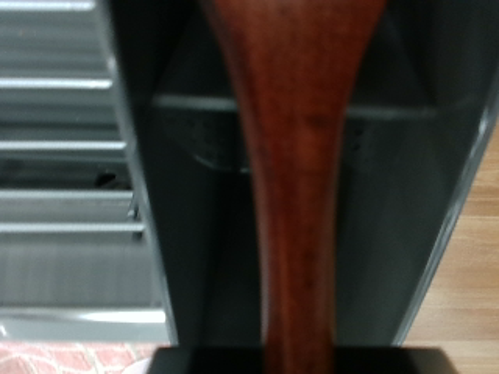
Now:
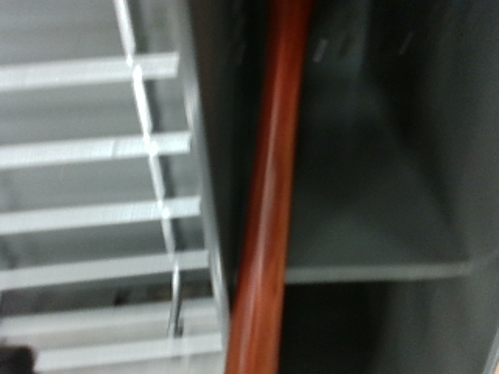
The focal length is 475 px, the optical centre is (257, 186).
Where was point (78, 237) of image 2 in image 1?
[48, 115]
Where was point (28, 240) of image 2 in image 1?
out of view
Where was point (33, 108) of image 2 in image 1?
out of view
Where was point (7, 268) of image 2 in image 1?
out of view
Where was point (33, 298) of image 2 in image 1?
[2, 177]
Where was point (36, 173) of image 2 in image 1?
out of view
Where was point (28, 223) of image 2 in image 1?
out of view
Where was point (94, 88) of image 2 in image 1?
out of view
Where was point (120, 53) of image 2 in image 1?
out of view
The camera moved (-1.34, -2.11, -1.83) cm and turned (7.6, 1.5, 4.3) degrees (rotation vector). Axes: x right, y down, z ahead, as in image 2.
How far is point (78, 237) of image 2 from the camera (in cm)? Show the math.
Same point in image 1: (48, 115)
Lens distortion: small
Corrected for the turn = (48, 115) rotated by (-7.6, -1.5, -4.3) degrees = (32, 194)
Disparity in x = 32 − 78 = -46 px
Pixels from centre = 32 − 257 = -225 px
Depth = (focal length × move right − pixels from centre × move ahead) / disparity = (475 × (-1.34) − (-225) × (-1.83)) / (-46) = (-636.5 − 411.75) / (-46) = -1048.25 / (-46) = 22.8 cm
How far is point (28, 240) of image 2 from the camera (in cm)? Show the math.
Same point in image 1: out of view, so can't triangulate
Estimated depth ≈ 23.4 cm
